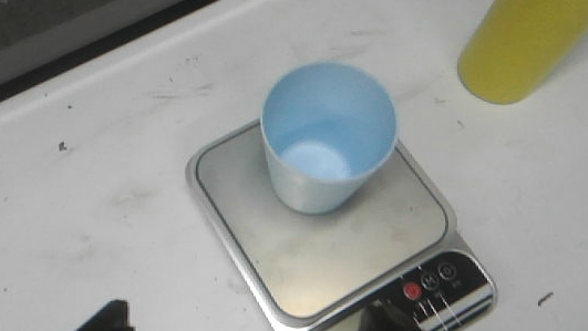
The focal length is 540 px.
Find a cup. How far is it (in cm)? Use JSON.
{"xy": [539, 14], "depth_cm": 34.4}
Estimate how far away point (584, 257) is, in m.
0.40
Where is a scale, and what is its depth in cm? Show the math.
Location: (390, 246)
Edges: (251, 289), (430, 184)
Size in pixels = sqrt((430 - 251)**2 + (289 - 184)**2) = 208 px
True size ~ 14.4 cm
Depth = focal length * true size / size in pixels = 540 * 14.4 / 208 = 37.4 cm
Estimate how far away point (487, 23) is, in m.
0.39
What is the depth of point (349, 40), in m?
0.46
